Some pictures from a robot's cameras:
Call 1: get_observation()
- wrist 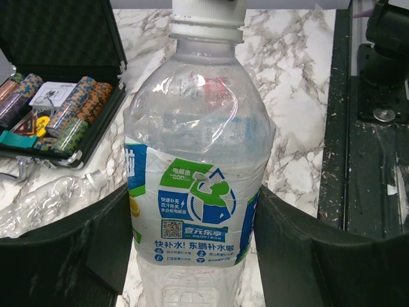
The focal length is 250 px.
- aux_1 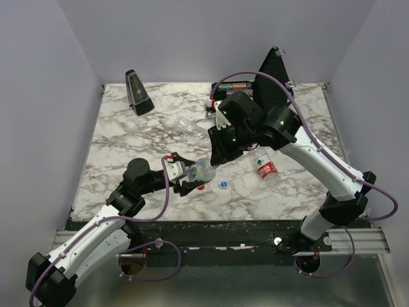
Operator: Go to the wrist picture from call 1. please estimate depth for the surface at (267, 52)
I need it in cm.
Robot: approximately 53.7 cm
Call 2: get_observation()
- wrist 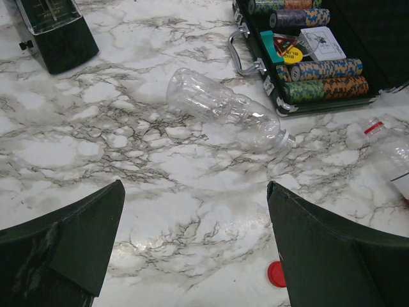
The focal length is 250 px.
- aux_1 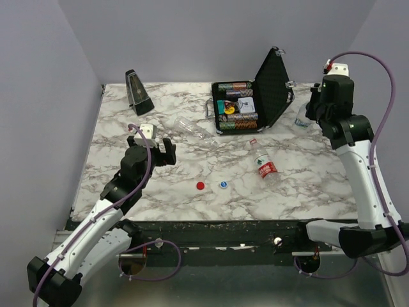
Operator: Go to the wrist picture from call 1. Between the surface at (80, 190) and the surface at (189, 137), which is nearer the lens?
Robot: the surface at (189, 137)
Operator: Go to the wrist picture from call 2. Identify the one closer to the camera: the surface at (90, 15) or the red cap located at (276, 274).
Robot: the red cap located at (276, 274)
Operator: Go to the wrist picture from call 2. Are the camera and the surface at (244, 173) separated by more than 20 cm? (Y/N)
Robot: Y
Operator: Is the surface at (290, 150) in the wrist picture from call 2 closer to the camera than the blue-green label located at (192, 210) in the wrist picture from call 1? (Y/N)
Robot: N
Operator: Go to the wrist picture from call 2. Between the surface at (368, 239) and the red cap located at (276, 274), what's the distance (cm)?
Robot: approximately 28.9 cm
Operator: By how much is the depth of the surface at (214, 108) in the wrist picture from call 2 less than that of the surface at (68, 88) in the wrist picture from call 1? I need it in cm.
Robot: 13.5 cm
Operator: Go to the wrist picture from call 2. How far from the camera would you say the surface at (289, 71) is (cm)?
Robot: approximately 47.4 cm
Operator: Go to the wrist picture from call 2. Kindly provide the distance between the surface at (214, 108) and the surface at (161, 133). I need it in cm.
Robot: approximately 9.2 cm
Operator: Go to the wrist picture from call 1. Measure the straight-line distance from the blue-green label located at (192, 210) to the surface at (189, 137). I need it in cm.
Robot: approximately 3.4 cm
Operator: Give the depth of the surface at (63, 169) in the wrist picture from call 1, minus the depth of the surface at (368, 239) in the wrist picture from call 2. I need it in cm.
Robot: 37.0 cm
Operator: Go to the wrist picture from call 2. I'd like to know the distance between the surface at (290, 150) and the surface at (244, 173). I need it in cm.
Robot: approximately 9.4 cm
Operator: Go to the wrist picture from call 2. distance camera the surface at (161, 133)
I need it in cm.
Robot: approximately 39.7 cm
